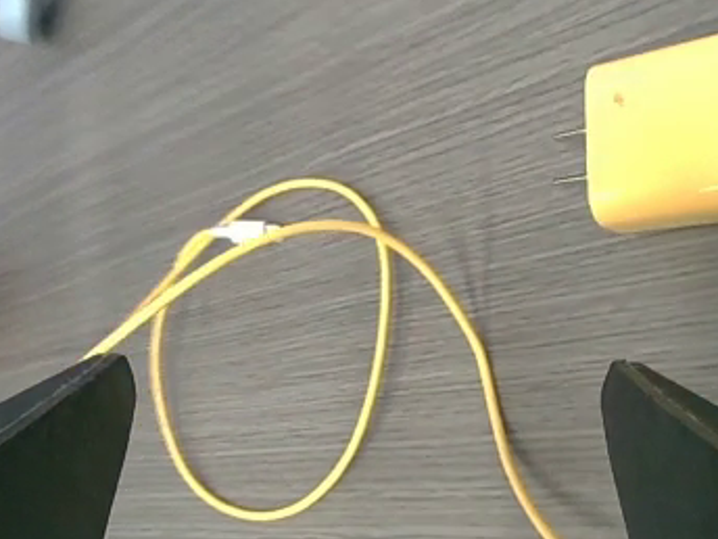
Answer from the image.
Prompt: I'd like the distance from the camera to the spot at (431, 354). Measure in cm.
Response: The camera is 25.6 cm from the spot at (431, 354).

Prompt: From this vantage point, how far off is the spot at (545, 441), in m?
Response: Roughly 0.227 m from the viewpoint.

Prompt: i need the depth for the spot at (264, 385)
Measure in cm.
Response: Close to 30.5 cm.

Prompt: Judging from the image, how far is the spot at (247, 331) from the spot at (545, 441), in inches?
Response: Estimated: 5.2 in.

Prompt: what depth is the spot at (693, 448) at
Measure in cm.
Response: About 10.7 cm from the camera.

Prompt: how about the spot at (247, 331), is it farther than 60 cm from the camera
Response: No

